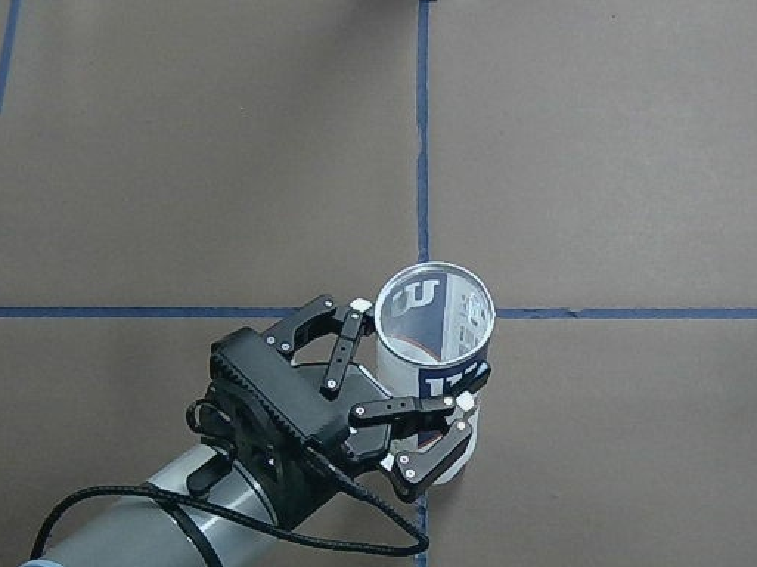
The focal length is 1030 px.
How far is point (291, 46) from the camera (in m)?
0.995
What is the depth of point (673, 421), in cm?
86.5
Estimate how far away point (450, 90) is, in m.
0.980
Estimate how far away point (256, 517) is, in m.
0.581
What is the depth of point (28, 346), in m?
0.886
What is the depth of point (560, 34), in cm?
100.4
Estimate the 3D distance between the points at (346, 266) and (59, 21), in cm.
38.3
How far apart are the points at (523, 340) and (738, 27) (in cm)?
40.8
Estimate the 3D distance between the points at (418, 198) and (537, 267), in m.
0.128
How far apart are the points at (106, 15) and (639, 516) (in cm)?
70.4
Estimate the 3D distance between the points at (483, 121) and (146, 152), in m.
0.314
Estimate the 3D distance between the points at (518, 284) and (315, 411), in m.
0.407
